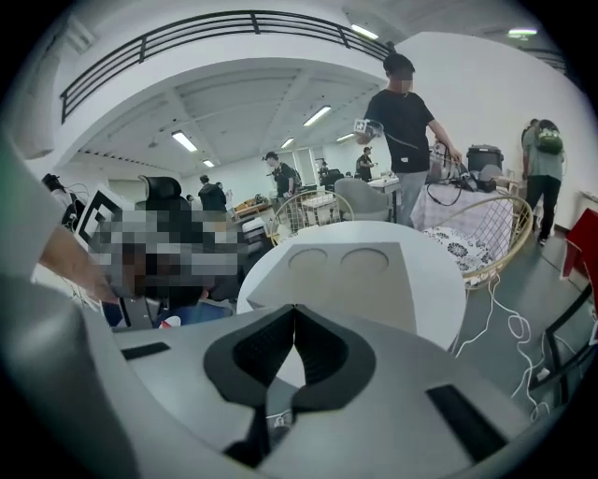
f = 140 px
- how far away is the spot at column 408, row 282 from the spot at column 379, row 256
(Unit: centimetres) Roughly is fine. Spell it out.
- Seven centimetres
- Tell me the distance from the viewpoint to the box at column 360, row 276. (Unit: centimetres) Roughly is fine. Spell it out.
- Twenty centimetres
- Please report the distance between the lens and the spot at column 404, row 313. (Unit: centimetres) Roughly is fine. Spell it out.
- Twelve centimetres
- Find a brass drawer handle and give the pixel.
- Can't see any brass drawer handle
